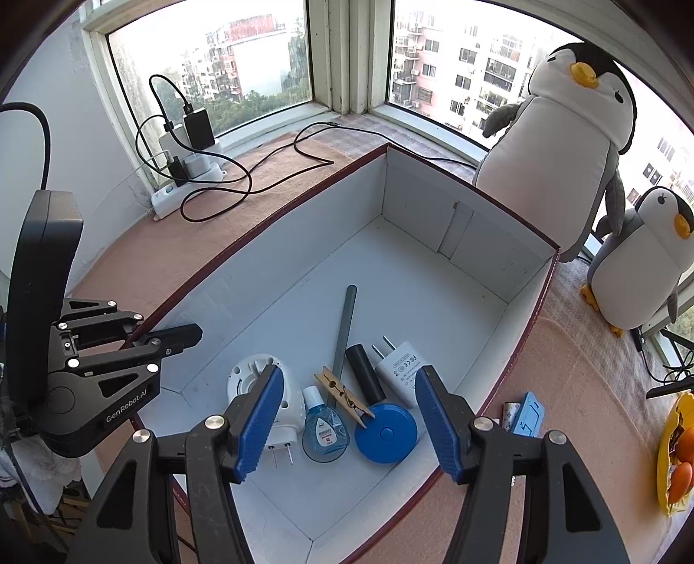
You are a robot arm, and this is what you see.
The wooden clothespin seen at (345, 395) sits 19.7 centimetres from the camera.
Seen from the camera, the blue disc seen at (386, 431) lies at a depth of 19.0 centimetres.
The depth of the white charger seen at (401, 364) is 20.7 centimetres.
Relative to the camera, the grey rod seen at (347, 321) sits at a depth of 24.6 centimetres.
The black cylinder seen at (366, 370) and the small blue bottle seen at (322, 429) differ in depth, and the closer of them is the small blue bottle.
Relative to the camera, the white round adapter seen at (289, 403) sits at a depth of 16.7 centimetres.
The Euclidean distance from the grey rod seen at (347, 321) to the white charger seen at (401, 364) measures 6.7 centimetres.
